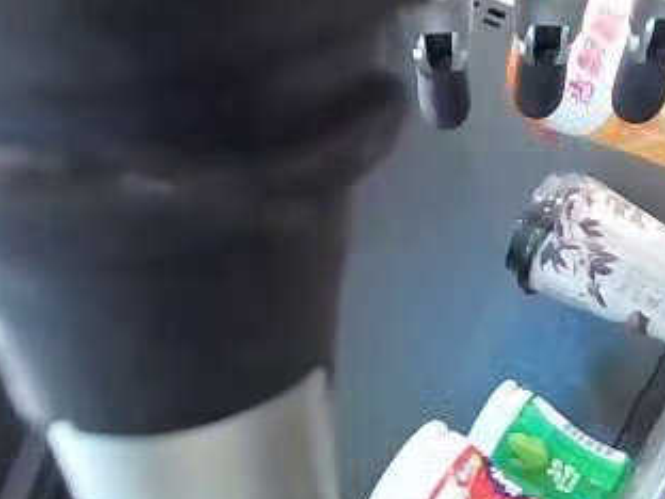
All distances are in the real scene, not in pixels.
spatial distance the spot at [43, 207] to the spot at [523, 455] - 14 inches
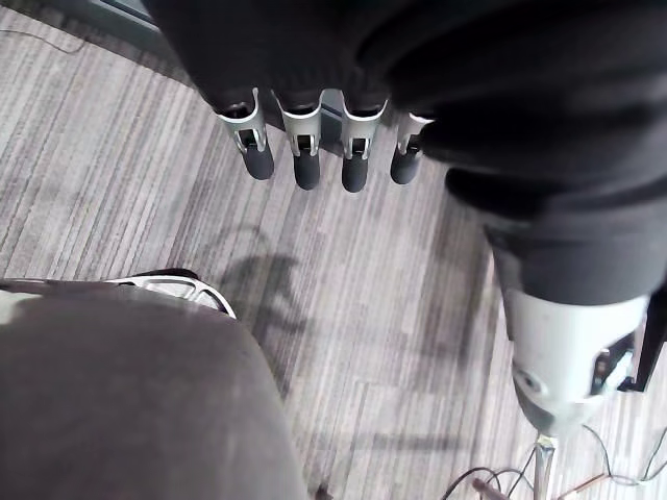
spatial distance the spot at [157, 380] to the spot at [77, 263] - 19 inches
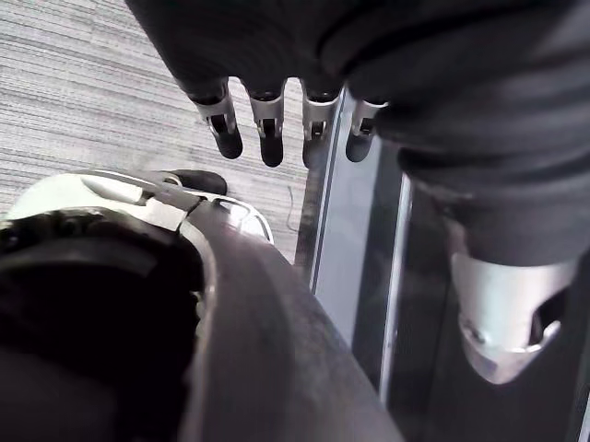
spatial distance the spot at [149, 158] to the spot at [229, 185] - 6 inches
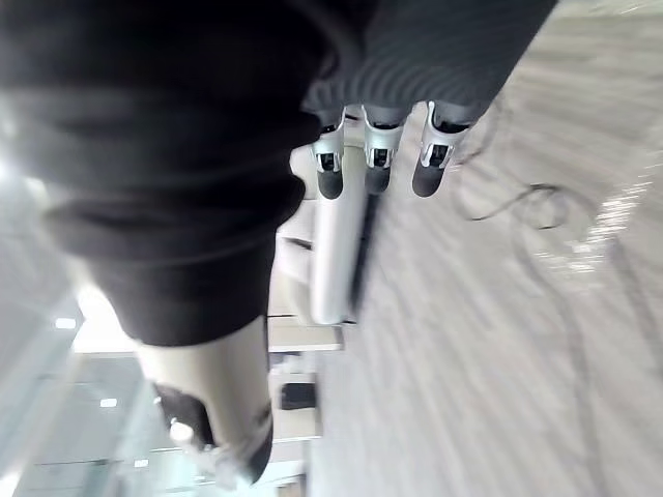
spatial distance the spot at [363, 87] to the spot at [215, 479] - 6 inches
